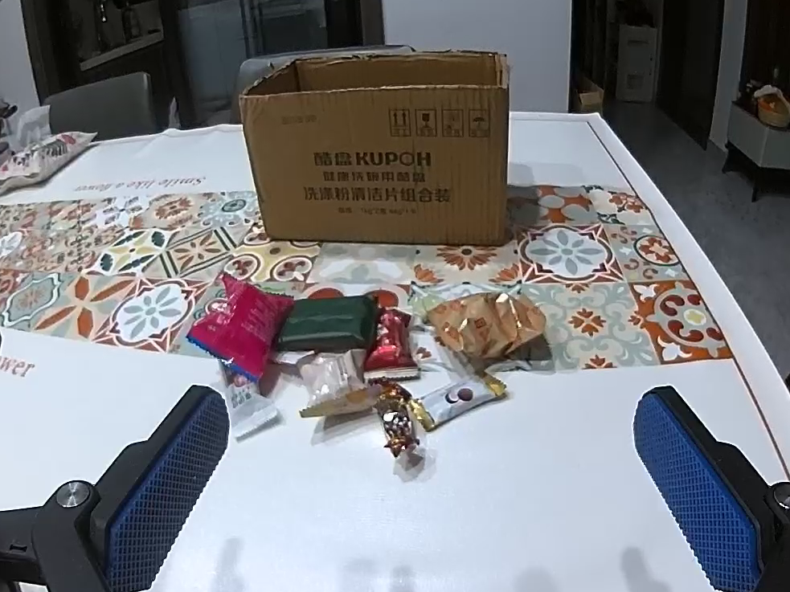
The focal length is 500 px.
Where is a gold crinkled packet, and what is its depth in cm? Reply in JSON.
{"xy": [489, 322], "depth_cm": 31.3}
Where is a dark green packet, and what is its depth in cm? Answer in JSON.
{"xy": [328, 322], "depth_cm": 33.5}
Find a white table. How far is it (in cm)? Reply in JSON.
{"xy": [465, 531], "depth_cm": 22.5}
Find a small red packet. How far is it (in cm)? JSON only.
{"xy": [391, 344], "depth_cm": 32.1}
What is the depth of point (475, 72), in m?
0.503
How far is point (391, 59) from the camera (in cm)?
50.6
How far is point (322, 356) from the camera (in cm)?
32.8
